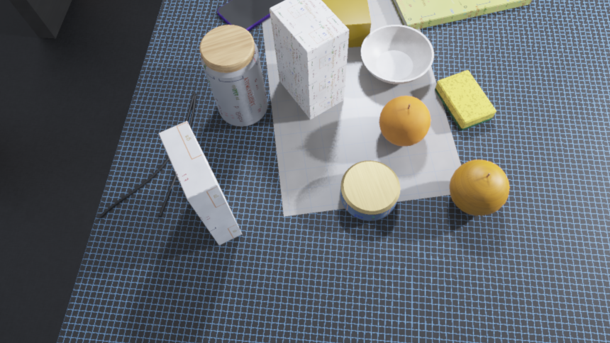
Depth of the sponge @ 464,100 from the viewer?
A. 156 cm
B. 34 cm
C. 16 cm
D. 73 cm
D

Depth of the bowl @ 397,54 from the viewer?
A. 203 cm
B. 322 cm
C. 80 cm
D. 127 cm
C

Depth of the spot at pixel 552,258 from the viewer?
A. 35 cm
B. 64 cm
B

Depth of the spot at pixel 362,295 from the viewer?
A. 92 cm
B. 63 cm
B

